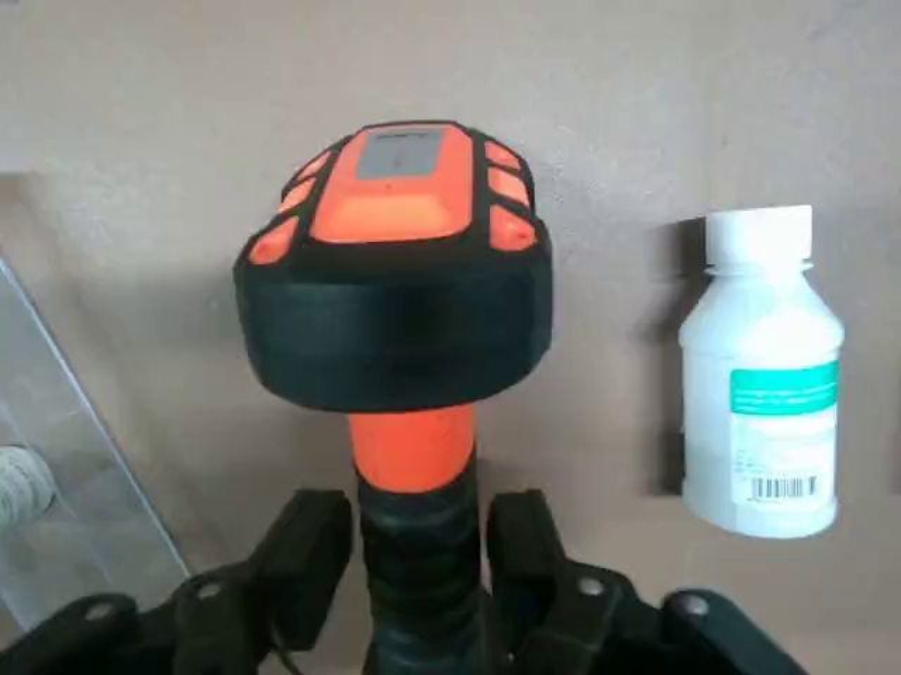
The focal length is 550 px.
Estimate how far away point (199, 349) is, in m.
0.197
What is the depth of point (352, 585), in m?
0.218
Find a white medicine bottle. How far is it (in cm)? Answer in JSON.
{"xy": [759, 394], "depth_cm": 15.9}
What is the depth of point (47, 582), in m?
0.217
